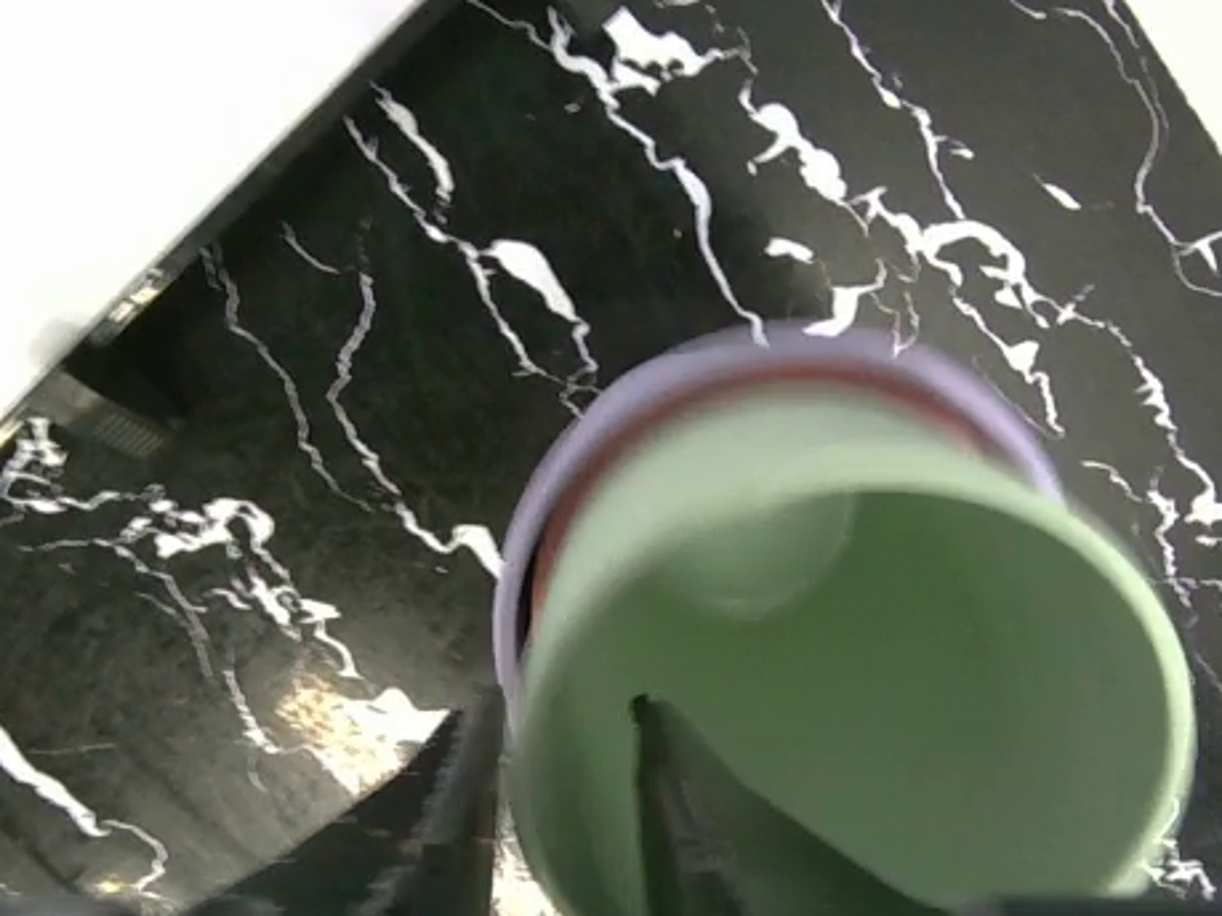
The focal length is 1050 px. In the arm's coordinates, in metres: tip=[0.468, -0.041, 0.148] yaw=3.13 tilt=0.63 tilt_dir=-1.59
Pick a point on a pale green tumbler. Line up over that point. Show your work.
Pale green tumbler: at (887, 712)
Where the gripper would land: (569, 540)
Gap right in the picture: about 0.060 m
Gap up in the picture: about -0.016 m
Picture right, in the arm's axes = (cos(yaw), sin(yaw)) = (cos(3.13), sin(3.13)) = (-1.000, 0.012)
Picture up, in the arm's axes = (-sin(yaw), cos(yaw)) = (-0.012, -1.000)
Move = gap right * picture right + gap up * picture up = 0.060 * (-1.000, 0.012) + (-0.016) * (-0.012, -1.000) = (-0.060, 0.017) m
Goal = tip + move = (0.468, -0.041) + (-0.060, 0.017) = (0.408, -0.024) m
Length of the move = sqrt((-0.060)^2 + 0.017^2) = 0.062 m
Already lined up (within 0.02 m)? 0.062 >= 0.02, so no
